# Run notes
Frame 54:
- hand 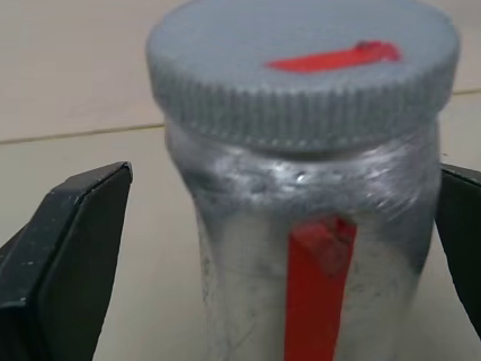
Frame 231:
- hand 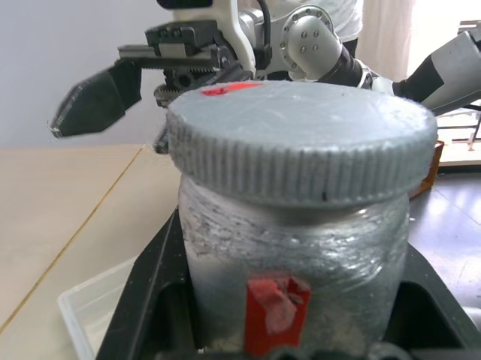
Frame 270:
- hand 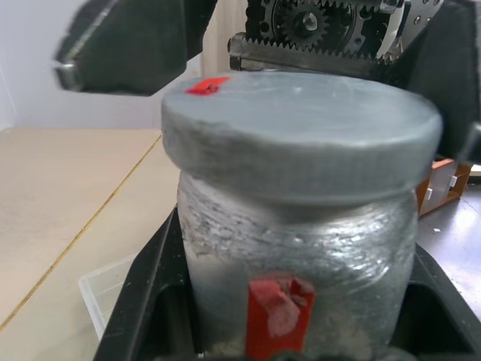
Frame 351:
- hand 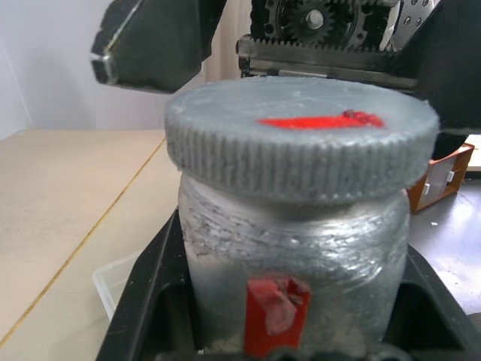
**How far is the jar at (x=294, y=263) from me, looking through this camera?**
Roughly 53 millimeters from the viewpoint.

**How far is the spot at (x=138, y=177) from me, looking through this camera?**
The spot at (x=138, y=177) sits about 508 millimeters away.

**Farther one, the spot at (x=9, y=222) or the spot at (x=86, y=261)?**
the spot at (x=9, y=222)

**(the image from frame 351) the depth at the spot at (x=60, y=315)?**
Depth: 276 millimeters.

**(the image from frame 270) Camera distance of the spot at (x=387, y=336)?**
63 millimeters from the camera.

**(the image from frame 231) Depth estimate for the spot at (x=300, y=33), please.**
278 millimeters.

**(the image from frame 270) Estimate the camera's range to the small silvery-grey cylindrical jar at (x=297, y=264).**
Maybe 55 millimeters.

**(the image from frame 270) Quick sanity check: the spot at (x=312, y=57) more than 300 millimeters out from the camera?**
No.

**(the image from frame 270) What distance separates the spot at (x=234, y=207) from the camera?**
It's about 56 millimeters away.

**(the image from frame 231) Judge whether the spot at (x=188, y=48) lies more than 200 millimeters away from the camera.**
No.

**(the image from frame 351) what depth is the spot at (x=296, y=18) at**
I'd say 105 millimeters.

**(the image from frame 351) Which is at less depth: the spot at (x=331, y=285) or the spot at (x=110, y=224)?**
The spot at (x=331, y=285), it seems.

